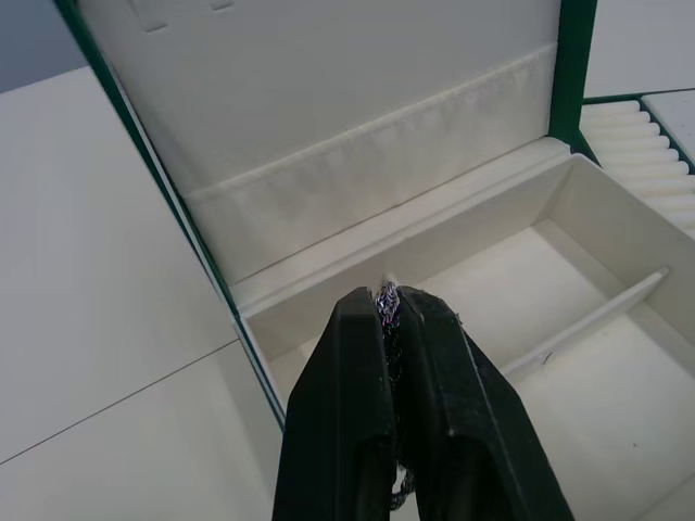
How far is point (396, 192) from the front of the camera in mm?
226

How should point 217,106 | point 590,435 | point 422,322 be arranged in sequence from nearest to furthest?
point 422,322 < point 217,106 < point 590,435

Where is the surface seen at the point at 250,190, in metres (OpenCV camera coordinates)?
(-0.042, -0.030, 0.188)

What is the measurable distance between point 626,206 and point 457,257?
94 mm

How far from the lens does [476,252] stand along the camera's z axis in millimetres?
265

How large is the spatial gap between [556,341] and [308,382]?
17.3 cm

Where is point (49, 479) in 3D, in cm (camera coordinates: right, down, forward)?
(-15.9, 11.8, 22.5)

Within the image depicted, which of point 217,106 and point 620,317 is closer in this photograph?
point 217,106

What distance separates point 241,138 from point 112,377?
0.565ft

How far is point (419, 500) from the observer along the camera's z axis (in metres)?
0.07

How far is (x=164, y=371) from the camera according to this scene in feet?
0.82

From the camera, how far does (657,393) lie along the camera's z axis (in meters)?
0.22

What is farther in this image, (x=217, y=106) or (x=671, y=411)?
(x=671, y=411)

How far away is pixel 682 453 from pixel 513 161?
0.17 metres

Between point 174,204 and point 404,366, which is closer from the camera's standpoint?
point 404,366

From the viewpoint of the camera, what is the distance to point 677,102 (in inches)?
12.47

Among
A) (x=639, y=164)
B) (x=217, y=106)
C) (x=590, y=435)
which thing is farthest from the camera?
(x=639, y=164)

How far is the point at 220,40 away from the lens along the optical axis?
0.15m

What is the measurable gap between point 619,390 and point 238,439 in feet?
0.66

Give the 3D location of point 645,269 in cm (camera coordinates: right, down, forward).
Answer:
(16.6, 0.6, 23.3)

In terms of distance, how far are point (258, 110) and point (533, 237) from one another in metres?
0.19

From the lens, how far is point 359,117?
19.2cm

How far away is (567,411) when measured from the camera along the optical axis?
218 mm
